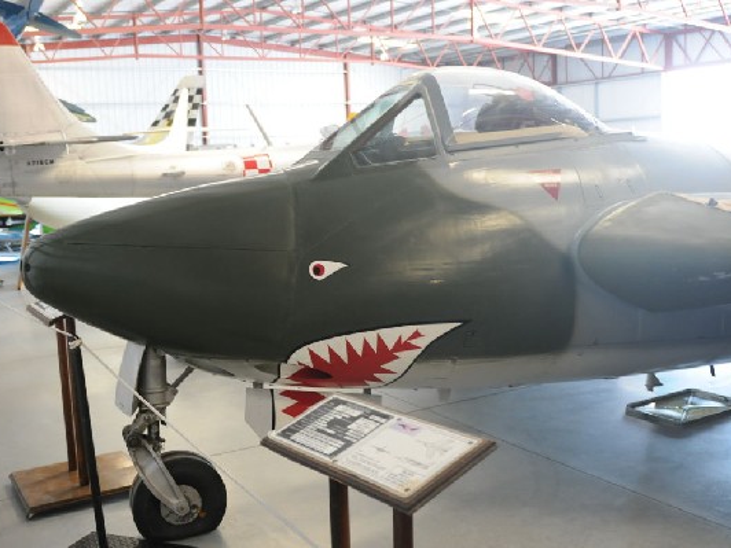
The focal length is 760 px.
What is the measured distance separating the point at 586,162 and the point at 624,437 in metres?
2.47

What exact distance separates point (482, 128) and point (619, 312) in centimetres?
114

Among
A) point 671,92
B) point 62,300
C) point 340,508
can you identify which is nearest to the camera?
point 340,508

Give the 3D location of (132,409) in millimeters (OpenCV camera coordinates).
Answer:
(-1187, 693, 3842)

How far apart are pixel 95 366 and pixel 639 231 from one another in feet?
21.7

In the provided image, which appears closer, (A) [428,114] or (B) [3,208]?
(A) [428,114]

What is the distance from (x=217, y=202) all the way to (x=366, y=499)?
2077mm

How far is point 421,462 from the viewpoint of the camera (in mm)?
2204

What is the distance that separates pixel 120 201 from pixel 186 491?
22.9 feet

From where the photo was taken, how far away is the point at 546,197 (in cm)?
364

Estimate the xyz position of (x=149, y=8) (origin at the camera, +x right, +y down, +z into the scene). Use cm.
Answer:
(-766, -939, 2670)

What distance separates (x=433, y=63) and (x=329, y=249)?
34.4m

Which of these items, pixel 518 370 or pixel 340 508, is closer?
pixel 340 508

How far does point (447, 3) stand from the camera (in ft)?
85.5

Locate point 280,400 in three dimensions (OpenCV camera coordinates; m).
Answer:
(-0.41, 0.62, 3.71)

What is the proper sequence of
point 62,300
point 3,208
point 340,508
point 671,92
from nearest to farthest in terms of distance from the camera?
1. point 340,508
2. point 62,300
3. point 3,208
4. point 671,92

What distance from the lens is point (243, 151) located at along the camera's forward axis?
538 inches

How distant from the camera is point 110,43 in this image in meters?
30.5

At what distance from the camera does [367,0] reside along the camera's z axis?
26.7 m

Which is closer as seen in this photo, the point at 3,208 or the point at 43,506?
the point at 43,506

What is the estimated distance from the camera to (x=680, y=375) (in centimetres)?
711

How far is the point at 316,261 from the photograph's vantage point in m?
3.30

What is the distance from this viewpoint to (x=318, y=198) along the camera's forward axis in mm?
3463
